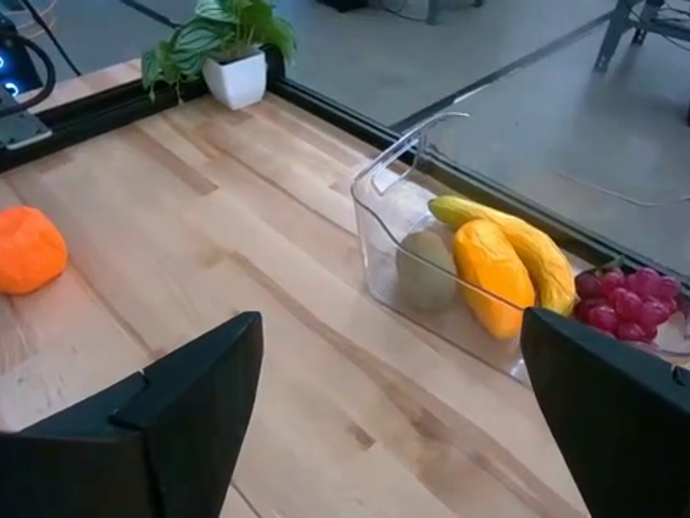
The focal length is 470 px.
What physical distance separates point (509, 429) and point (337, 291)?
0.589 ft

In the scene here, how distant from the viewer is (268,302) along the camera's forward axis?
1.352 feet

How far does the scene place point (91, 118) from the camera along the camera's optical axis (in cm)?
59.8

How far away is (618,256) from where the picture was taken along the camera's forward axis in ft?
1.394

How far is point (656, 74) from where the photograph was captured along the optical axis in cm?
259.8

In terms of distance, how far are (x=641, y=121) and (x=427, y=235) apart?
7.992ft

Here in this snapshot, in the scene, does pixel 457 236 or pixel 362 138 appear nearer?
pixel 457 236

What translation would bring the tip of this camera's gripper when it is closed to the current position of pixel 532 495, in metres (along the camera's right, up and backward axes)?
(0.108, -0.136, -0.190)

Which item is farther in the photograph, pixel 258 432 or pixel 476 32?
pixel 476 32

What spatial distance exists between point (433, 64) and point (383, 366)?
2.690m

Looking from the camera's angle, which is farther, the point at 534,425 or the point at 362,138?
the point at 362,138

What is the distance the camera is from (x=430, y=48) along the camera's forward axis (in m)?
2.857

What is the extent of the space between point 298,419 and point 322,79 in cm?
248.1

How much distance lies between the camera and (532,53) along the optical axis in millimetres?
2803

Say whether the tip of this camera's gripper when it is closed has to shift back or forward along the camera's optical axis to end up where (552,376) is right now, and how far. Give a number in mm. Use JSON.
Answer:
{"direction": "back", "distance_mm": 17}

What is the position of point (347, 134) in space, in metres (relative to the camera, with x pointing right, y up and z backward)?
(0.003, 0.161, -0.606)

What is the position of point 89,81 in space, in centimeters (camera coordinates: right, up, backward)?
(-37.0, 25.8, -68.2)

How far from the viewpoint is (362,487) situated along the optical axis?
0.305m

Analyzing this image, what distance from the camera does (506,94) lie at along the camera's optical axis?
2463mm

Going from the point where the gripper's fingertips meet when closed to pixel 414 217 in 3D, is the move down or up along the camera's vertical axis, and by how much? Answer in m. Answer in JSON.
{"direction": "up", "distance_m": 0.060}

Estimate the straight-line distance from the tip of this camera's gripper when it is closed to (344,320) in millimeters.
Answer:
292

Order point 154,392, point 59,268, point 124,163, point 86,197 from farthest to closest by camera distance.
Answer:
1. point 124,163
2. point 86,197
3. point 59,268
4. point 154,392

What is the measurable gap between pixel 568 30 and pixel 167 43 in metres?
3.263

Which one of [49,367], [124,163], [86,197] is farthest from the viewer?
[124,163]

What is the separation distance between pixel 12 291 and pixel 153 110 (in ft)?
1.073

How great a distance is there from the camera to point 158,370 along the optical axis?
2.95 inches

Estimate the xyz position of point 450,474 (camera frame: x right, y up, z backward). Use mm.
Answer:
(70, -143, -310)
